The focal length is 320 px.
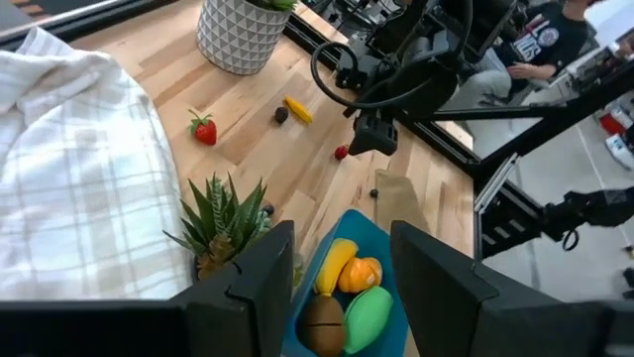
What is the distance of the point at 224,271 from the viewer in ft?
0.227

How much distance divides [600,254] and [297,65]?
13.733ft

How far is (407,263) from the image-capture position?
0.294ft

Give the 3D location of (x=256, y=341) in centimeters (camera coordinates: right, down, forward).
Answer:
(-1.2, 3.1, 6.2)

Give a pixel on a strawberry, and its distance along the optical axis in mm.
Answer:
[204,131], 433 mm

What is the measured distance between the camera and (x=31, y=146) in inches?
12.11

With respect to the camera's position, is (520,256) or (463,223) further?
(520,256)

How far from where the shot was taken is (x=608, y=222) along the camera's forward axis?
0.746 metres

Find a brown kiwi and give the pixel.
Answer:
(323, 322)

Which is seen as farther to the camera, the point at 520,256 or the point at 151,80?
the point at 520,256

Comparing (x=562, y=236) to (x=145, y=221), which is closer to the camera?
(x=145, y=221)

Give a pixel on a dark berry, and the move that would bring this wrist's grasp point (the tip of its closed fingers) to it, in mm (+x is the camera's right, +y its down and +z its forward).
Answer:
[282,116], offset (-71, -129, 435)

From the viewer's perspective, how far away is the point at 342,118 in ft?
2.144

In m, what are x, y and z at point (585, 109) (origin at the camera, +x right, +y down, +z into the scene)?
(0.510, -0.137, 0.606)

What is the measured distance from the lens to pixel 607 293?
9.778ft

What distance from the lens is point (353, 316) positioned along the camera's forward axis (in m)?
0.376

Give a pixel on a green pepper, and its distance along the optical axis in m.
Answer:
(369, 313), 0.380 m

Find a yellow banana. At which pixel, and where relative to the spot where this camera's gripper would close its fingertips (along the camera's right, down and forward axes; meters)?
(338, 264), offset (0.015, 0.087, 0.302)

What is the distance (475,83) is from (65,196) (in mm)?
436

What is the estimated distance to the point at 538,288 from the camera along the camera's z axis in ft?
8.072

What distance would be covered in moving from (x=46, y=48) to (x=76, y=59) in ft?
0.151

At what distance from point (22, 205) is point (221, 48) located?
35.3 cm
